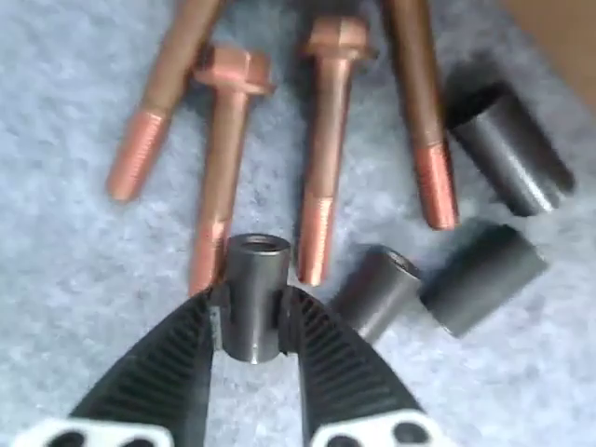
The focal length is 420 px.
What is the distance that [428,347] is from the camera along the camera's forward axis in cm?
14.4

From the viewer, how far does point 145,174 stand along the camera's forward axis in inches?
4.68

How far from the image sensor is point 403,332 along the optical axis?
0.142m

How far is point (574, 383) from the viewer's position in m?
0.150

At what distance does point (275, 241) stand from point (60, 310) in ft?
0.258

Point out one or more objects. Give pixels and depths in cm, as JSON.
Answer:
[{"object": "dark sleeve", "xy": [253, 265], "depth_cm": 10.8}, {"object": "copper bolt", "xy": [326, 140], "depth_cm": 11.1}]

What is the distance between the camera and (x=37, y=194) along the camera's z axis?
128 mm

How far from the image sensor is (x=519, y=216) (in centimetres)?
12.1

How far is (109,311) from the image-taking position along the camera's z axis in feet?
0.459

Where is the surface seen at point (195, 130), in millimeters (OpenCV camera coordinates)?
(-32, -27, 122)

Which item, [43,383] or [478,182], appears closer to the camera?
[478,182]

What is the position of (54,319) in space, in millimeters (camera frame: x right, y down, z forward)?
(-83, 32, 141)

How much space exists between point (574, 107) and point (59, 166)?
150mm

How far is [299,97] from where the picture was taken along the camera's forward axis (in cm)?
11.9

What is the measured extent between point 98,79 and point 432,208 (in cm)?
10.1

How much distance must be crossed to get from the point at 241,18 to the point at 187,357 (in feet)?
0.285

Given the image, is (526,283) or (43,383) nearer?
(526,283)

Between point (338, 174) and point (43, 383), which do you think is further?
point (43, 383)
